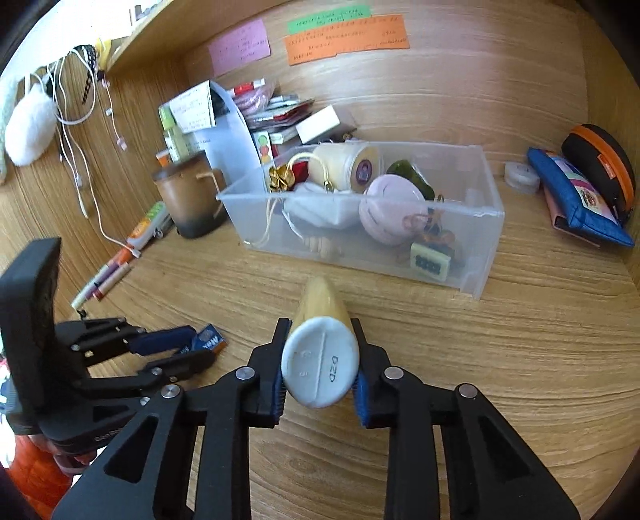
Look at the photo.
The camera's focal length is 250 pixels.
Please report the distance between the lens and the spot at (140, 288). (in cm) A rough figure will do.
28 centimetres

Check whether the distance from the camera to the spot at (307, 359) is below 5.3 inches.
Yep

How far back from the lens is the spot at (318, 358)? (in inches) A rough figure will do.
3 inches

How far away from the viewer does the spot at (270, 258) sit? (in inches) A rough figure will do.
10 inches

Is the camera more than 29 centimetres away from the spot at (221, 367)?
Nope

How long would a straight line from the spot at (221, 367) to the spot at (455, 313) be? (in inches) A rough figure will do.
7 inches

